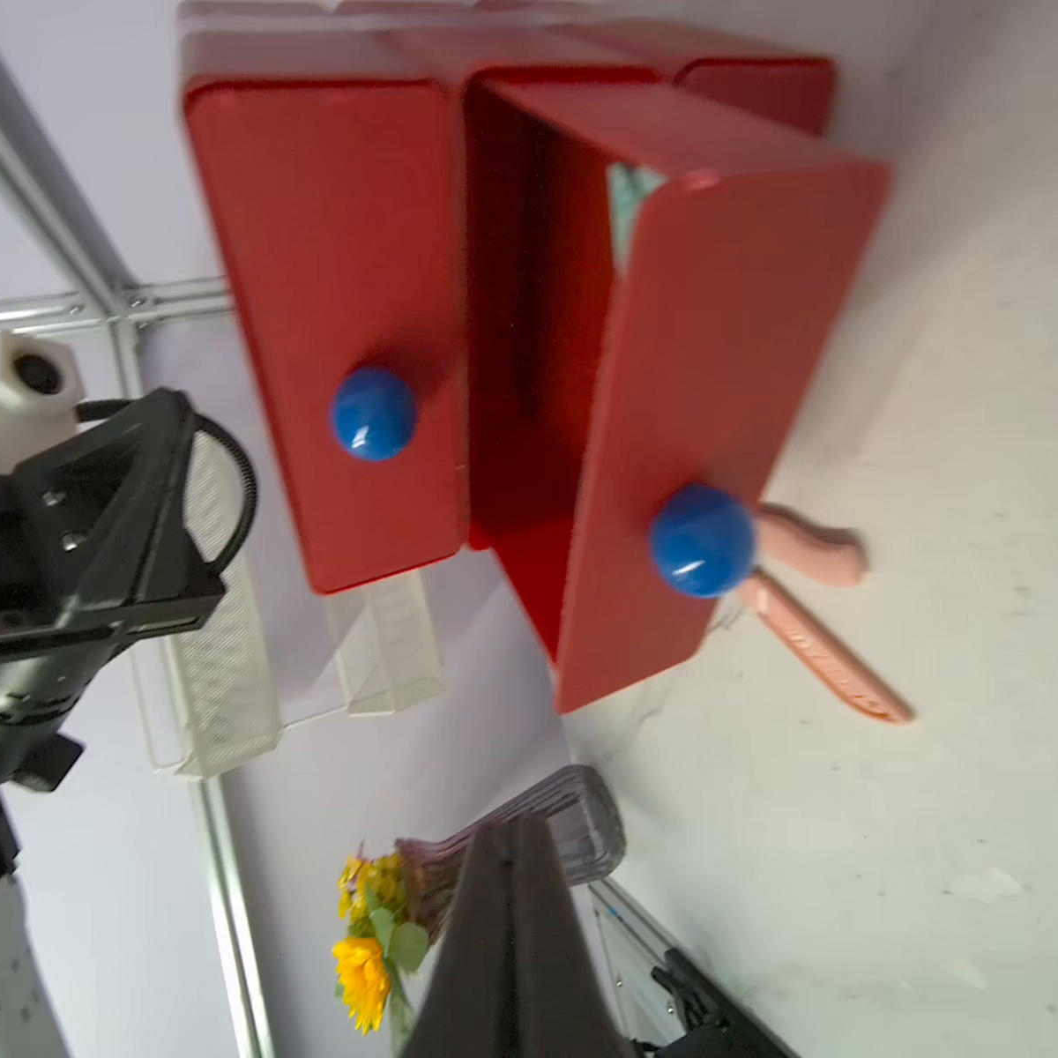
Side to side, the width of the top round blue knob at (372, 416) is about 0.03 m.
Along the camera's viewing axis, the top round blue knob at (372, 416) is 0.21 m out.
